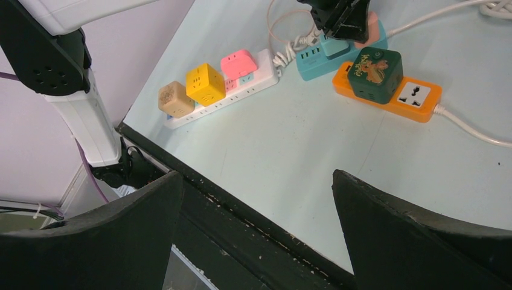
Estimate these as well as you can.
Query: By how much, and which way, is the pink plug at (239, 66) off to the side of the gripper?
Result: Around 38 mm left.
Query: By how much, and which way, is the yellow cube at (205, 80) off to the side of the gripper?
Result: Around 105 mm left.
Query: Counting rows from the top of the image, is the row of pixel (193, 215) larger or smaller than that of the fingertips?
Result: The row number is larger for pixel (193, 215).
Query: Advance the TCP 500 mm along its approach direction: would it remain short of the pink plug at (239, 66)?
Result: Nope.
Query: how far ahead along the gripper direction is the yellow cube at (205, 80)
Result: The yellow cube at (205, 80) is 349 mm ahead.
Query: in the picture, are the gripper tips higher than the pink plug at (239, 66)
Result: Nope.
